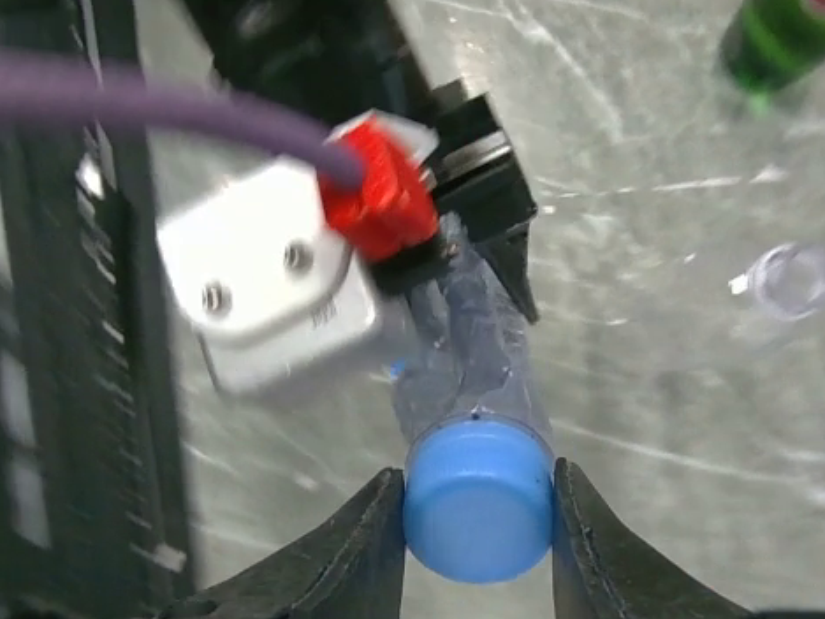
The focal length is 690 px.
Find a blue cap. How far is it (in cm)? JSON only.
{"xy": [479, 473], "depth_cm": 13.4}
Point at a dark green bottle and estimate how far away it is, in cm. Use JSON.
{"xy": [792, 21], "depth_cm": 40.8}
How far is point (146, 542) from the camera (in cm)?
44.3
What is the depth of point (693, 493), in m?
0.485
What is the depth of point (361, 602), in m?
0.100
